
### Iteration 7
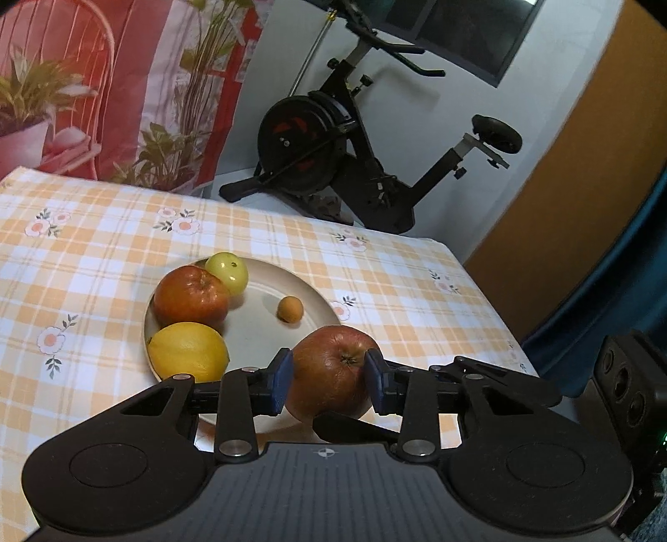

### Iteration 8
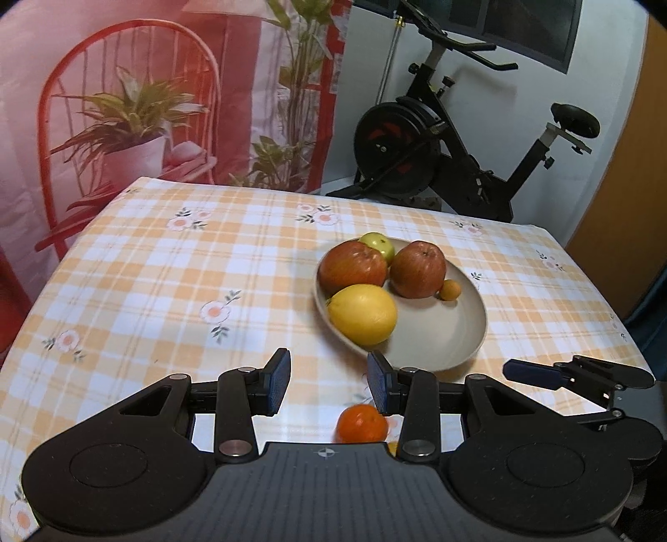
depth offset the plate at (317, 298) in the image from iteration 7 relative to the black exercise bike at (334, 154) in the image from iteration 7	-89.7 centimeters
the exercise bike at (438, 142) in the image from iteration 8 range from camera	119.7 centimeters
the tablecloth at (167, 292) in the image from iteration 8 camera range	30.8 centimeters
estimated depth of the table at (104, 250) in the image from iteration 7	29.2 centimeters
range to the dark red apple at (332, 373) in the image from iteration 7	15.6 centimeters
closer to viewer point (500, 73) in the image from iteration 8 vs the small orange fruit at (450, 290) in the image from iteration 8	the small orange fruit at (450, 290) in the image from iteration 8
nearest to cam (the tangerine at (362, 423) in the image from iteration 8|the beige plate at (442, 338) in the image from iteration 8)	the tangerine
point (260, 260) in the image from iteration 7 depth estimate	34.4 centimeters
